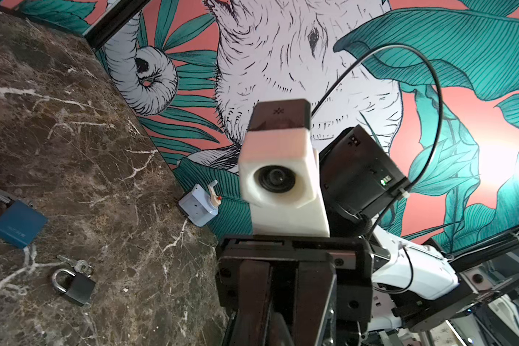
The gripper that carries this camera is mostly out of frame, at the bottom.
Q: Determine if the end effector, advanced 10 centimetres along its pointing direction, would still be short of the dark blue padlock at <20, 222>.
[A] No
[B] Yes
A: B
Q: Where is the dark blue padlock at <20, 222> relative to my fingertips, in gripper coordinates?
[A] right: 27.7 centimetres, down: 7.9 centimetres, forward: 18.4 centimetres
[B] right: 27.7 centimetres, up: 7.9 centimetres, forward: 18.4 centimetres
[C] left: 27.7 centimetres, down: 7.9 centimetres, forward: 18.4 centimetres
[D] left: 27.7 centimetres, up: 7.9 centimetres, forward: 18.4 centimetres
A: C
